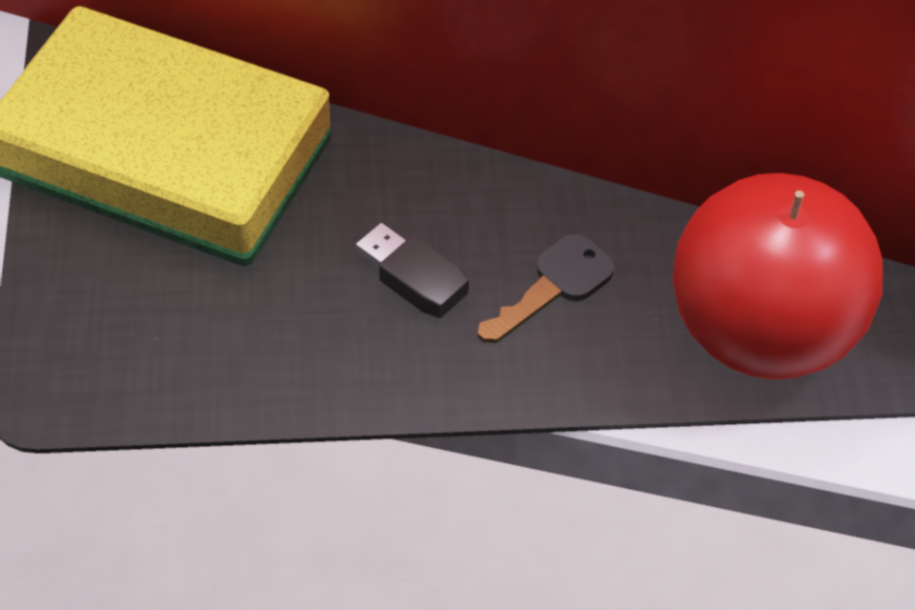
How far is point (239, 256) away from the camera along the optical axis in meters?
0.58

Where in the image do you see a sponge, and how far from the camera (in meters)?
[162,134], 0.580 meters

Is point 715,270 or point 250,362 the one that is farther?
point 250,362

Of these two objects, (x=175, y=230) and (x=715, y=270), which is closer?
(x=715, y=270)

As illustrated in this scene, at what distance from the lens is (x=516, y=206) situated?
598mm

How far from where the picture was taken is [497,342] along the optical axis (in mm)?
564

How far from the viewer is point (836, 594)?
146.6cm

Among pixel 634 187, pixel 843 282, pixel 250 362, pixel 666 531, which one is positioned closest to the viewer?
pixel 843 282

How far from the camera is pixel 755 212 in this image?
0.53 meters

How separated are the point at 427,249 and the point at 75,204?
119 mm

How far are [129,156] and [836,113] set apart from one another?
0.731 ft

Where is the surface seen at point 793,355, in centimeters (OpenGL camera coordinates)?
(9.9, -1.5, -52.6)

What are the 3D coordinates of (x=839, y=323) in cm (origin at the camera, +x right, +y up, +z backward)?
(11.1, -0.5, -52.2)

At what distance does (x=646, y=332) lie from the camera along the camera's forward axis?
56.9 cm

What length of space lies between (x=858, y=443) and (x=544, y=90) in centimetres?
15.0

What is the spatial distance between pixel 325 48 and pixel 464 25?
0.184 ft

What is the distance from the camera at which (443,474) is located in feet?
5.00

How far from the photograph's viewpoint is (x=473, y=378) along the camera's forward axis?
0.56 metres
